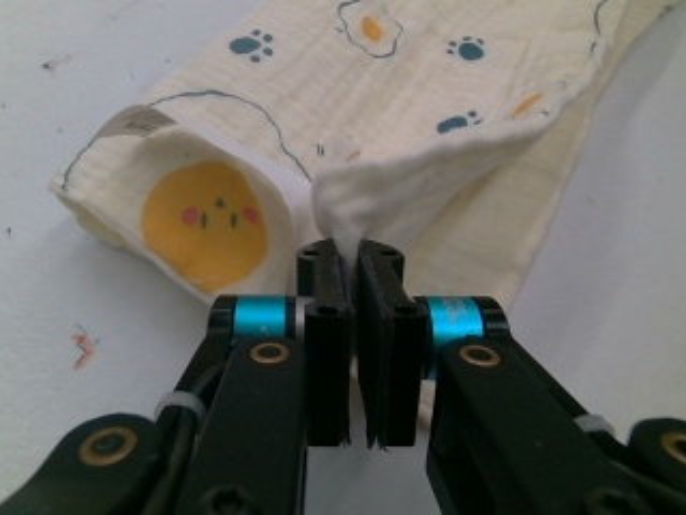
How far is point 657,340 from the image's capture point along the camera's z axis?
139mm

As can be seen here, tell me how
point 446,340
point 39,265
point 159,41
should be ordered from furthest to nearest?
point 159,41
point 39,265
point 446,340

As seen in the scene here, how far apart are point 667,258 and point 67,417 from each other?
0.182m

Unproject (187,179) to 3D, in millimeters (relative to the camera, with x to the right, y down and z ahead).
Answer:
(-38, -19, 110)

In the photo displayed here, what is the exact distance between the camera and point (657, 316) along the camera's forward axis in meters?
0.143

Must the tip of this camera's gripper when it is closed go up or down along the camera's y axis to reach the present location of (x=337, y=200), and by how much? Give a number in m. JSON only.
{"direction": "up", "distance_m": 0.021}

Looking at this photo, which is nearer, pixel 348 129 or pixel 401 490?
pixel 401 490

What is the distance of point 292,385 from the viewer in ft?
0.207

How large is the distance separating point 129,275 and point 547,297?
0.415ft

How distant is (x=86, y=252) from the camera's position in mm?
142

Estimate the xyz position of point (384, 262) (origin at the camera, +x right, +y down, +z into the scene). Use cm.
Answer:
(0.8, 0.1, 9.6)

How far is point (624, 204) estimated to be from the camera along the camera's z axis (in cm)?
16.5

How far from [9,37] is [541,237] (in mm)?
241

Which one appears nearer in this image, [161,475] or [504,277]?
[161,475]

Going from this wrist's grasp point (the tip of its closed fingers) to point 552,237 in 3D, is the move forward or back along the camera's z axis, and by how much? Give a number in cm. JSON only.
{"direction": "forward", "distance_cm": 4.2}

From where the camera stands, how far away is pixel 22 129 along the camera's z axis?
0.168 meters

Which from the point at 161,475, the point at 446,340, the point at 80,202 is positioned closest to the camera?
the point at 161,475

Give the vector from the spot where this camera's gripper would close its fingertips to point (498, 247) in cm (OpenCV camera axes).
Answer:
(5.0, -1.1, 3.8)

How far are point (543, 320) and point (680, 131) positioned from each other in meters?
0.105

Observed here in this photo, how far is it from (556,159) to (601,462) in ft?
0.466

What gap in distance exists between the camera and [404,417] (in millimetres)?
82

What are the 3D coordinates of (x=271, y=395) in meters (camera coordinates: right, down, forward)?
(-0.010, 0.018, 0.061)

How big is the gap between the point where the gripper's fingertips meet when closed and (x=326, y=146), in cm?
7.2

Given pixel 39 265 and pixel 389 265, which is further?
pixel 39 265

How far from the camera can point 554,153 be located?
0.576ft

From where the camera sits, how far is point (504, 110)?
0.184 metres

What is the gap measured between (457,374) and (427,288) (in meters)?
0.064
